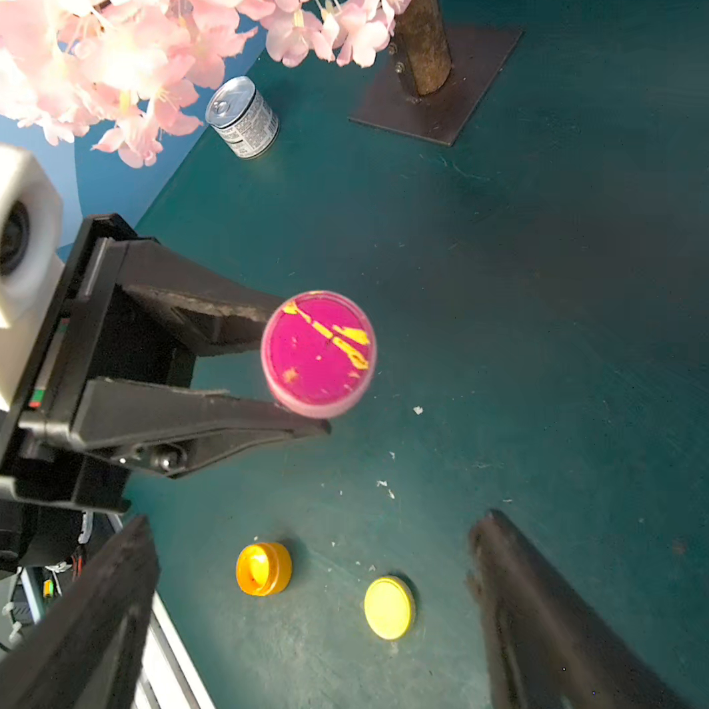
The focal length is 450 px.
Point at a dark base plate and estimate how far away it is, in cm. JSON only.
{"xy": [452, 113], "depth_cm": 46.8}
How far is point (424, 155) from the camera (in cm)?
46.6
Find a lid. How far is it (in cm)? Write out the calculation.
Pixel: (319, 353)
Edge pixels: (261, 346), (376, 362)
Size in the image = √((376 - 261)² + (362 - 346)²) = 116 px
Physical size ≈ 3.4 cm
Depth = focal length × physical size / size in the image = 450 × 3.4 / 116 = 13.2 cm
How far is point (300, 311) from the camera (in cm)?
13.6
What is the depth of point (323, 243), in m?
0.484
